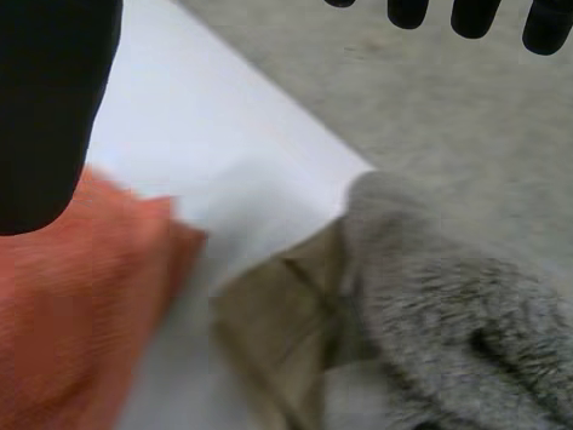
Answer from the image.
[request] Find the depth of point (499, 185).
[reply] 54.6 cm
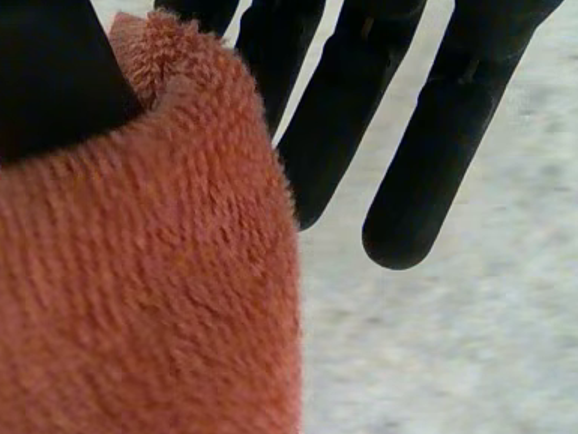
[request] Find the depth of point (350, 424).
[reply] 69.3 cm
